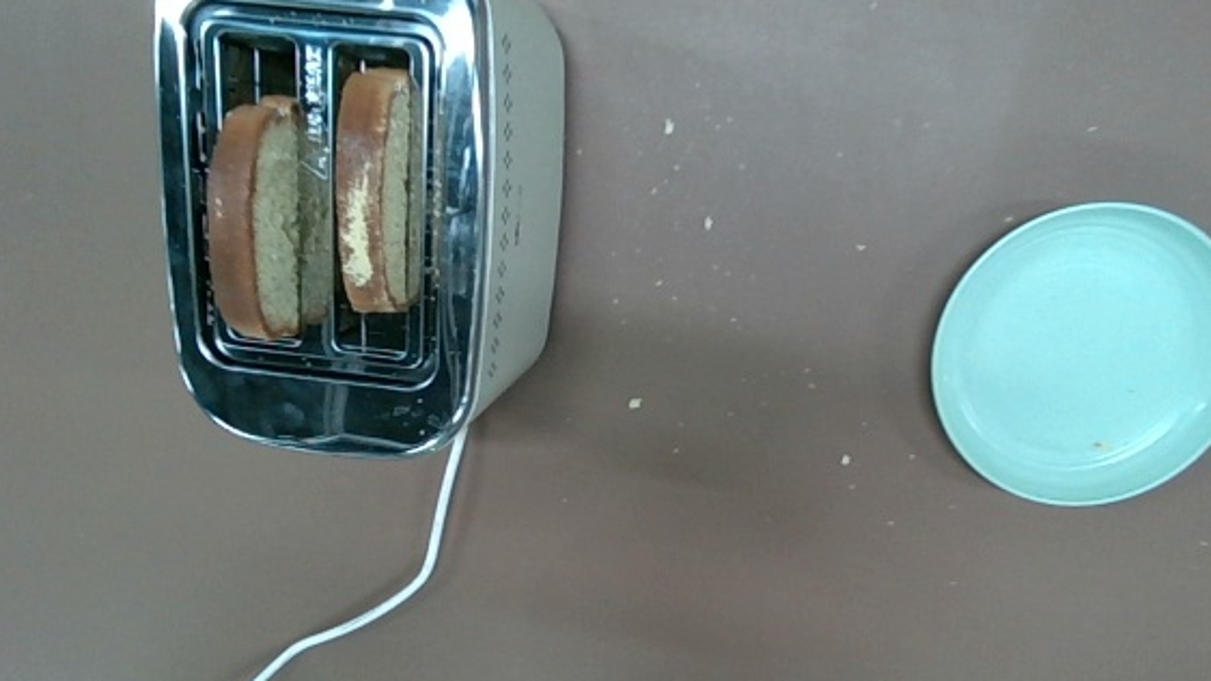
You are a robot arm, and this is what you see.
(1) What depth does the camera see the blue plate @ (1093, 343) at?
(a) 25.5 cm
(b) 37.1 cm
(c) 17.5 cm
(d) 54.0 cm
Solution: (d)
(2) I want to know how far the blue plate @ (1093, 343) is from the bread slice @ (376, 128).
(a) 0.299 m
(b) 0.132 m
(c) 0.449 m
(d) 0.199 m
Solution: (c)
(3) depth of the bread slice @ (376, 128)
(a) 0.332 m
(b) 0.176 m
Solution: (a)
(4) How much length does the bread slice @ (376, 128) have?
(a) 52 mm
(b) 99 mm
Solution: (b)
